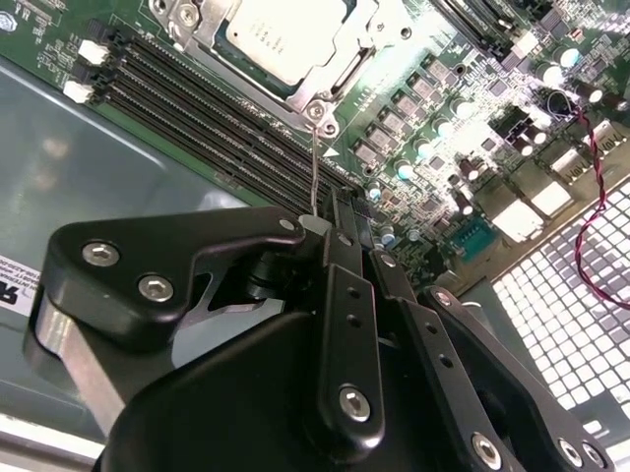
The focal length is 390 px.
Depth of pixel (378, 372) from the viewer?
2.9 inches
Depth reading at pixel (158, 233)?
3.4 inches
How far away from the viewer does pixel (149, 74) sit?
7.1 inches
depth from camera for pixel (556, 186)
7.5 inches
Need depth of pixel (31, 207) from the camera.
8.4 inches
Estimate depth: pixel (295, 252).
4.5 inches
